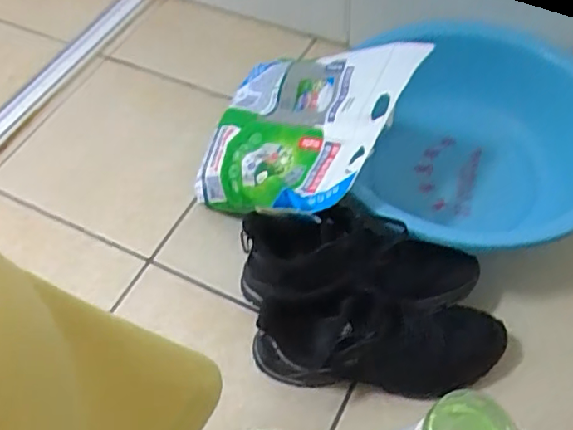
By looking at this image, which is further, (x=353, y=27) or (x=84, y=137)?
(x=353, y=27)

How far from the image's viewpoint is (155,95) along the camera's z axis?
95.8 centimetres

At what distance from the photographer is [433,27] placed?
773 mm

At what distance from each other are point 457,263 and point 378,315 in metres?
0.111

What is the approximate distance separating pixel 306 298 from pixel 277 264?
0.165 feet

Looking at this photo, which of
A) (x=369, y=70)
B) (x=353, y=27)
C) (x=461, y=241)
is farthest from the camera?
(x=353, y=27)

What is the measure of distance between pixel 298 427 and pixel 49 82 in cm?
79.0

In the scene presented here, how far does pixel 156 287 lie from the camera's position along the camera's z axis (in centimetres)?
74.3

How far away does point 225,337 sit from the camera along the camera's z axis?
2.271 feet

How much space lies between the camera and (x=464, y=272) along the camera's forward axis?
63.6 centimetres

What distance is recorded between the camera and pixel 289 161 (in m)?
0.711

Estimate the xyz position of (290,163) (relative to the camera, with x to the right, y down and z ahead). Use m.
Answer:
(0.005, -0.062, 0.708)

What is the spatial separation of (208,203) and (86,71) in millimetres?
411

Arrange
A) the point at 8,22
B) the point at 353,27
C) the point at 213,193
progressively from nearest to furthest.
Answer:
the point at 213,193
the point at 353,27
the point at 8,22

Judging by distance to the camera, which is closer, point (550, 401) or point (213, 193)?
point (550, 401)

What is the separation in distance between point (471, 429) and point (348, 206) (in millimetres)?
323

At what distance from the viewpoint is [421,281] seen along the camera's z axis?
2.087 feet

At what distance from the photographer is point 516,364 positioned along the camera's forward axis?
0.656 metres

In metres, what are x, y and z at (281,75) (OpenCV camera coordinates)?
(-0.008, -0.200, 0.832)

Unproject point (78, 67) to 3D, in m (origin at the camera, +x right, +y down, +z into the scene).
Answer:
(-0.361, -0.256, 1.012)

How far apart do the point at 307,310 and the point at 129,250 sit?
28.5 centimetres

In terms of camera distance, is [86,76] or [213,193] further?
[86,76]

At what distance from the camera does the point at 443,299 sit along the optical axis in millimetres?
642
